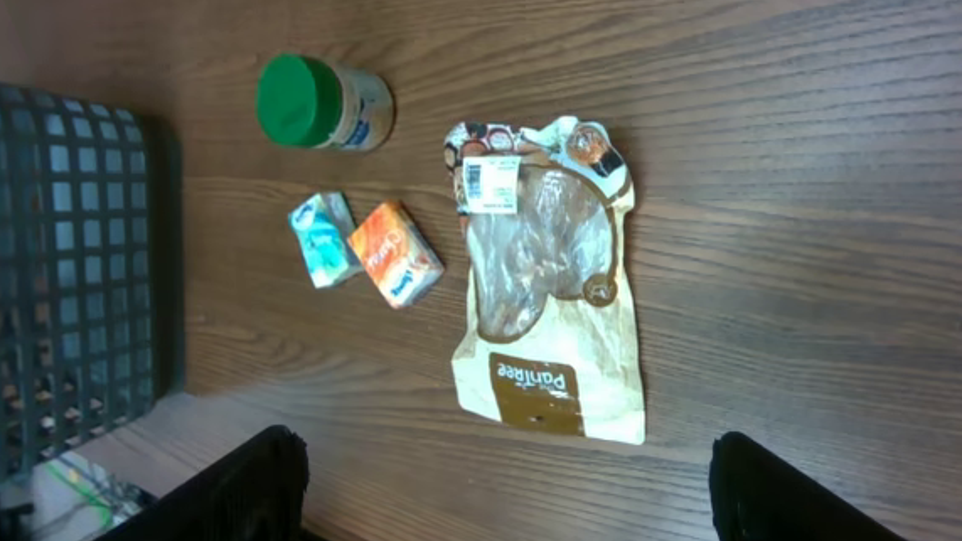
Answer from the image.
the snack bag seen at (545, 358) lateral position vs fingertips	1.6 cm right.
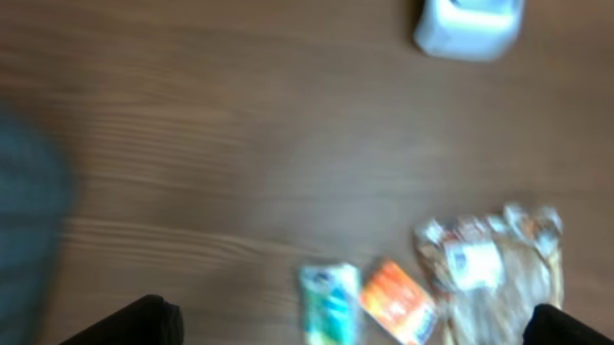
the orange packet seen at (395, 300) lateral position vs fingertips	4.4 cm right.
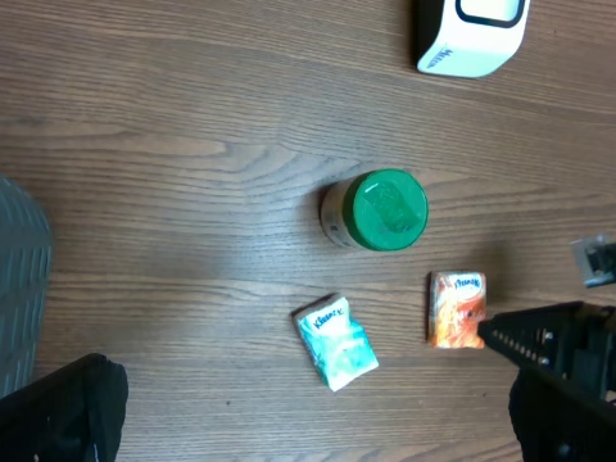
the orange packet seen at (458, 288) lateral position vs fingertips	14.2 cm right.
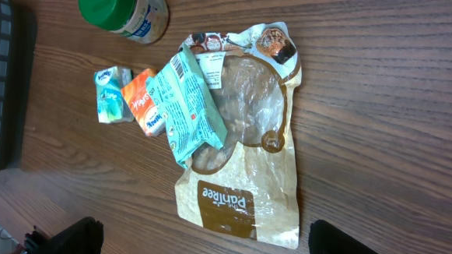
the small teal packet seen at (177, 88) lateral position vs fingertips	3.8 cm left.
